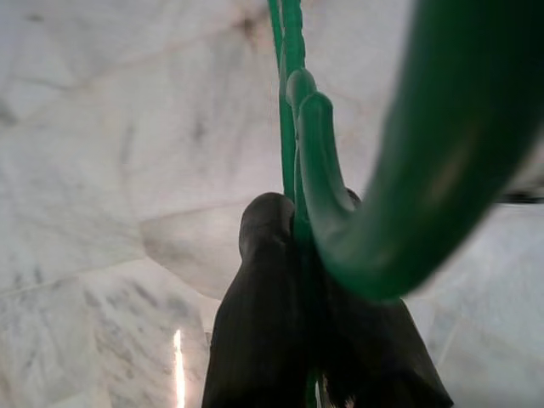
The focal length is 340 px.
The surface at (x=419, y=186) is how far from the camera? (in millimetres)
about 77mm
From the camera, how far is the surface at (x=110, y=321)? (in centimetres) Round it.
about 82cm
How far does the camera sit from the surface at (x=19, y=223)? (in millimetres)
about 883mm
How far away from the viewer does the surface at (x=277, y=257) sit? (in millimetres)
about 79mm
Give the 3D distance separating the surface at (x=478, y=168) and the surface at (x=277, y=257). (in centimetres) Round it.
about 5cm
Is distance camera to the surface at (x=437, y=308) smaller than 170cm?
yep
